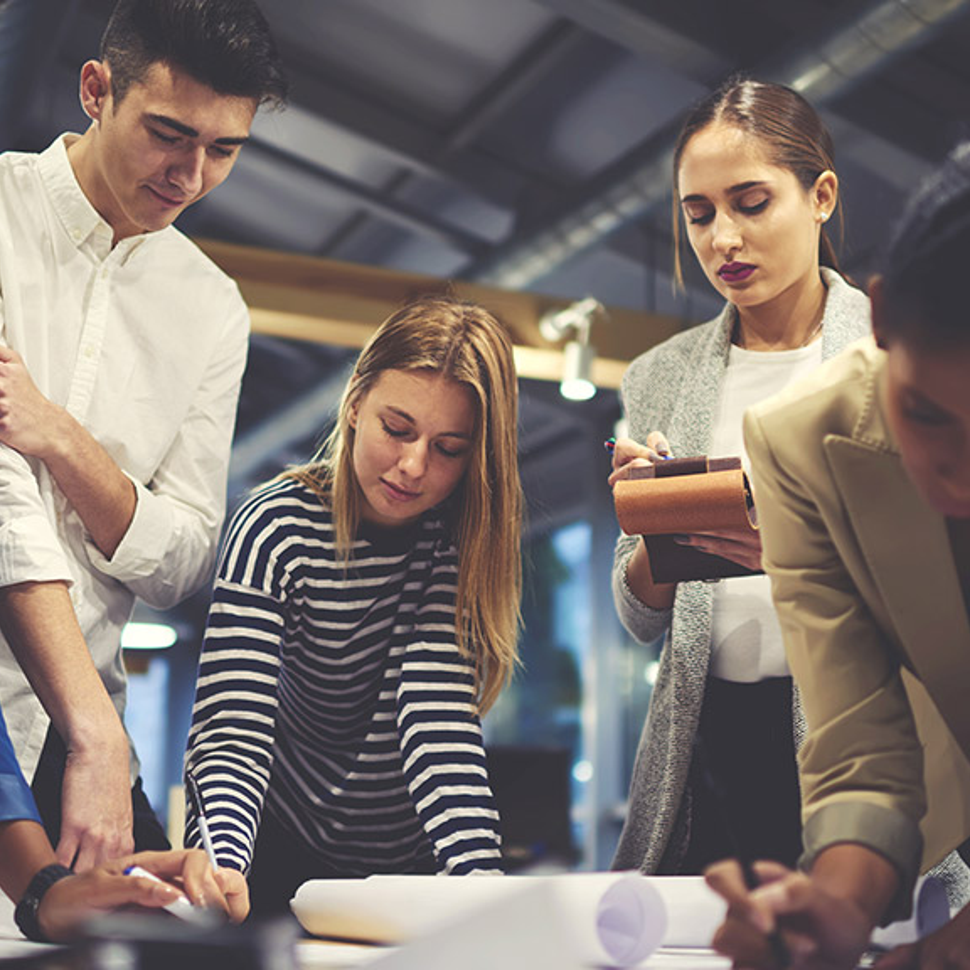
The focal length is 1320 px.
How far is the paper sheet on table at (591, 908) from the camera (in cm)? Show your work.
Edge pixels: (298, 921), (719, 921)
True span ≈ 35.3 cm
Span in the image = 719 - 298 = 421 px
Distance from the camera = focal length * true span / span in the image = 1320 * 35.3 / 421 = 110.7 cm
